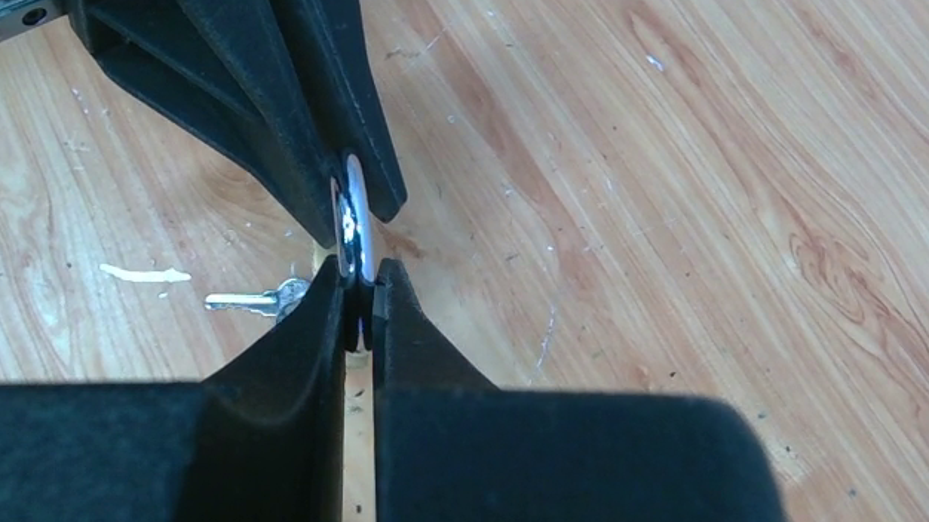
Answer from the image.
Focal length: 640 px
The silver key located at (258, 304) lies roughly 11 centimetres from the fingertips.
